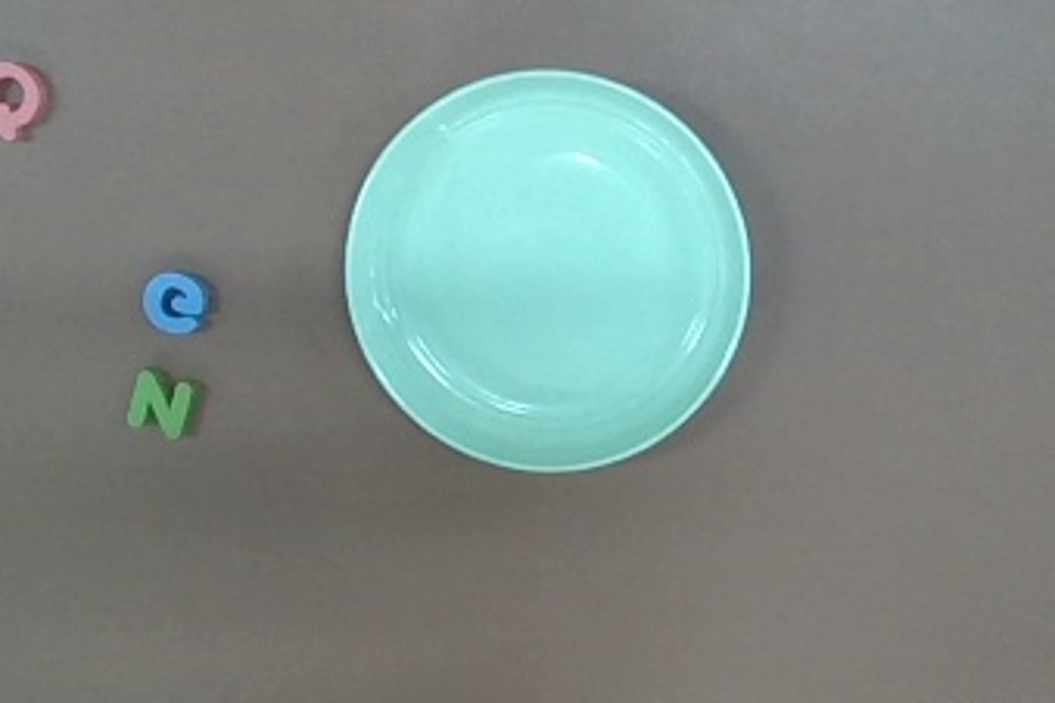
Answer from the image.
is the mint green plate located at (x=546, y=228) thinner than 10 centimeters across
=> No.
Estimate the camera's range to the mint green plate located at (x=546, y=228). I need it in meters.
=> 0.609 meters.
